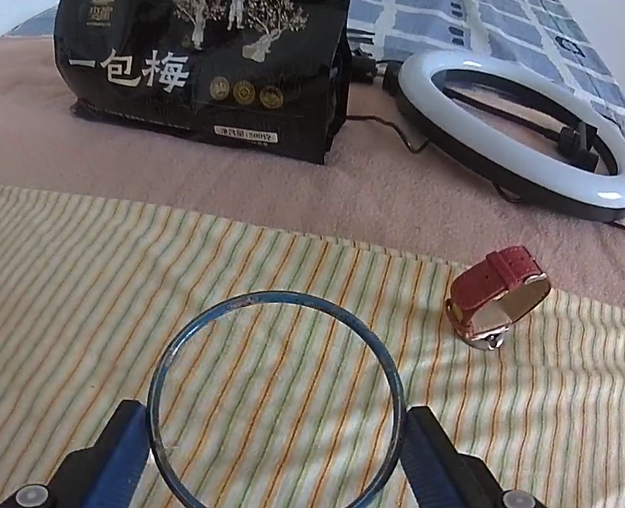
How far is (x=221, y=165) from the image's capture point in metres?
0.310

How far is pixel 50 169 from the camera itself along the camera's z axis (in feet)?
0.970

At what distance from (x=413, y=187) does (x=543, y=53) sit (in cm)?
52.9

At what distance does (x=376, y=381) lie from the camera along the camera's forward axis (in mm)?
208

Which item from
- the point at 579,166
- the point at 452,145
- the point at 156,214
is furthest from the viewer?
the point at 579,166

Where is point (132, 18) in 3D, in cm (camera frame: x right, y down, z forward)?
(-12.8, -17.8, 28.2)

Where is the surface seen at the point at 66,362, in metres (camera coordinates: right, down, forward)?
(-0.123, 0.053, 0.196)

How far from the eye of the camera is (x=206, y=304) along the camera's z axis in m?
0.224

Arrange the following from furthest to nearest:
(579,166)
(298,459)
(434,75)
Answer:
(434,75), (579,166), (298,459)

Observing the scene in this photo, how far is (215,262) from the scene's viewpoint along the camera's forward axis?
247mm

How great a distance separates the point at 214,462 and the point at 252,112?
0.727ft

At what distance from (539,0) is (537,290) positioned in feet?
3.648

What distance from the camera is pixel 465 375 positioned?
0.212 m

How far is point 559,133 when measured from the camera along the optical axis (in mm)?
376

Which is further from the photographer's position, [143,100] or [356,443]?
[143,100]

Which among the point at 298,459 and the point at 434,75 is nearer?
the point at 298,459

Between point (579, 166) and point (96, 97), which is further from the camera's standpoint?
point (579, 166)

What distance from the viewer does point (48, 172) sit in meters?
0.293

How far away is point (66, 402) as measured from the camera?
0.183 metres

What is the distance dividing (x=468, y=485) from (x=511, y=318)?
17.9 cm

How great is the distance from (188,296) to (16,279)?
11.1 centimetres

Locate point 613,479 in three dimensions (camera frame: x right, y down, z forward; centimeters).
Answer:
(16.1, 11.1, 17.4)

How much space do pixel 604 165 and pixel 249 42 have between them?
342 mm
